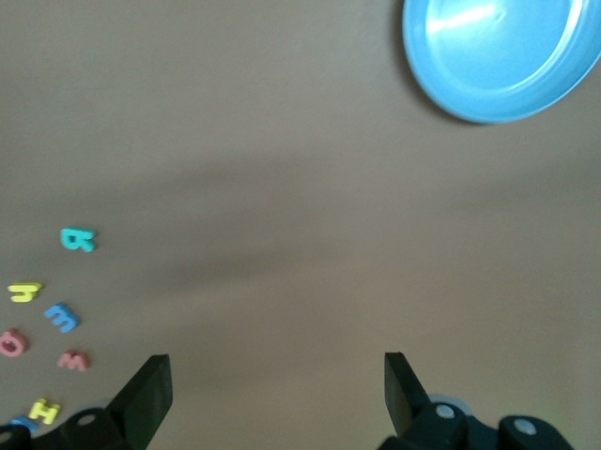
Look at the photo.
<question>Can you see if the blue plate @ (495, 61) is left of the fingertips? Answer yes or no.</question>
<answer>No</answer>
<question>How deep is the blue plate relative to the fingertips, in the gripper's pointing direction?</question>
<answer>22.1 cm</answer>
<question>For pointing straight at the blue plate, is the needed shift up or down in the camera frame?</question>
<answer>Up</answer>
